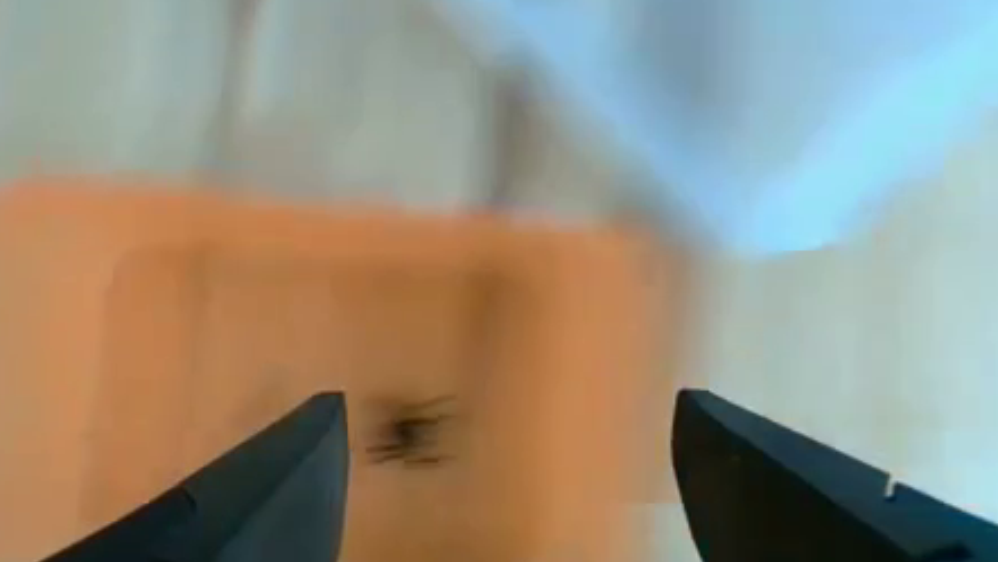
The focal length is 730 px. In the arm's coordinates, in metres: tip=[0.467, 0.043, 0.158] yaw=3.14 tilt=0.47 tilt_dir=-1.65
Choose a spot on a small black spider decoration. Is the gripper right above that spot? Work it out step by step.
Small black spider decoration: at (416, 420)
Where the gripper would land: (462, 394)
Error right in the image: about -0.017 m
Error up in the image: about -0.010 m
Image right, in the arm's axes = (cos(yaw), sin(yaw)) = (cos(3.14), sin(3.14)) = (-1.000, 0.002)
Image up, in the arm's axes = (-sin(yaw), cos(yaw)) = (-0.002, -1.000)
Move = error right * image right + error up * image up = -0.017 * (-1.000, 0.002) + (-0.010) * (-0.002, -1.000) = (0.017, 0.010) m
New position = tip + move = (0.467, 0.043) + (0.017, 0.010) = (0.484, 0.053) m
Distance to move = sqrt(0.017^2 + 0.010^2) = 0.01972 m
Lined up (within 0.02 m)? 0.01972 < 0.02, so yes
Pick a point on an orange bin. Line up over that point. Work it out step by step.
Orange bin: at (170, 308)
Where the gripper would land: (462, 394)
Error right in the image: about -0.107 m
Error up in the image: about 0.031 m
Image right, in the arm's axes = (cos(yaw), sin(yaw)) = (cos(3.14), sin(3.14)) = (-1.000, 0.002)
Image up, in the arm's axes = (-sin(yaw), cos(yaw)) = (-0.002, -1.000)
Move = error right * image right + error up * image up = -0.107 * (-1.000, 0.002) + 0.031 * (-0.002, -1.000) = (0.107, -0.031) m
New position = tip + move = (0.467, 0.043) + (0.107, -0.031) = (0.574, 0.012) m
Distance to move = sqrt(0.107^2 + (-0.031)^2) = 0.111 m
Lined up before moving (within 0.02 m)? 0.111 >= 0.02, so no
